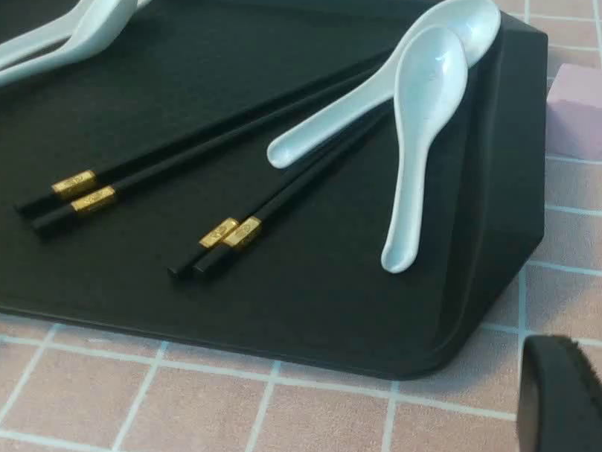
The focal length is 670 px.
**The spot at (173, 185) is it farther from camera than the spot at (266, 410)? Write 1 for yes and 0 for no.**
1

**Checking: how far is the spot at (492, 198) from my camera right now (centimeters)? Roughly is fine. Digits only.**
28

**How much farther than the spot at (266, 406) is the spot at (220, 261) from the camera (centimeters)? Roughly is fine. Digits only.**
5

**How far into the scene is the spot at (456, 359), counting from the camera (centimeters)? Roughly is fine. Digits only.**
26

**Guess how far the spot at (315, 106) is from the lens. Measure in centimeters. Roughly is fine. Digits only.**
39

